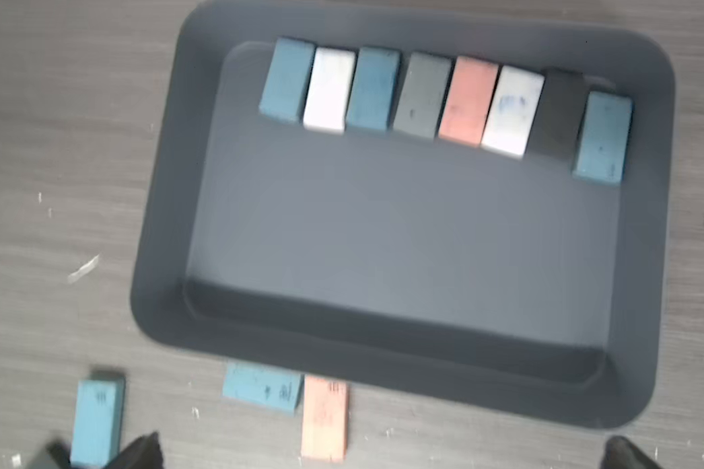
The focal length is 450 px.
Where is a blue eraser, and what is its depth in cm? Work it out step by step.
Location: (602, 147)
Endpoints: (596, 181), (613, 94)
Size in pixels = √((613 - 596)² + (181 - 94)²) = 89 px
Real size ≈ 4.8 cm
Depth = focal length · real size / size in pixels = 450 · 4.8 / 89 = 24.3 cm
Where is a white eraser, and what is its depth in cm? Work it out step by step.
Location: (332, 63)
Endpoints: (322, 130), (336, 49)
Size in pixels = √((336 - 322)² + (130 - 49)²) = 82 px
Real size ≈ 4.8 cm
Depth = focal length · real size / size in pixels = 450 · 4.8 / 82 = 26.3 cm
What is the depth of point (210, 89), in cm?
29.2
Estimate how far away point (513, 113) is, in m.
0.262
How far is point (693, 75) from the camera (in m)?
0.266
